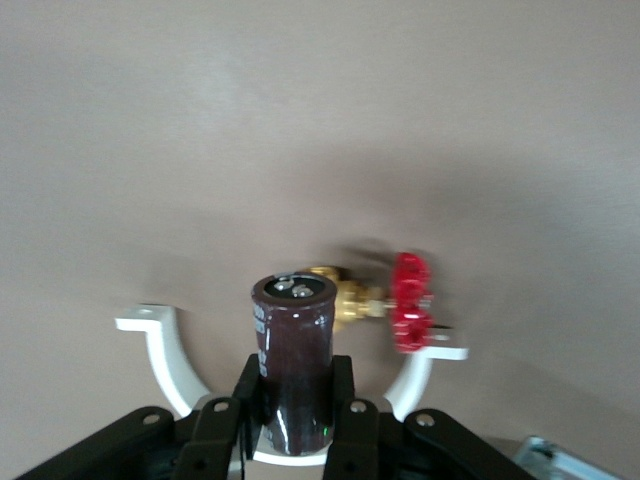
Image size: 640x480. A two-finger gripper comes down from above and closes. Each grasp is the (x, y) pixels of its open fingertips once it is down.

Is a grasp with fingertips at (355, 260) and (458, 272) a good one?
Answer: Yes

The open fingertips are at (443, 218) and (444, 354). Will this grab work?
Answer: No

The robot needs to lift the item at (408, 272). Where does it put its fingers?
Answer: [[388, 212], [408, 363]]

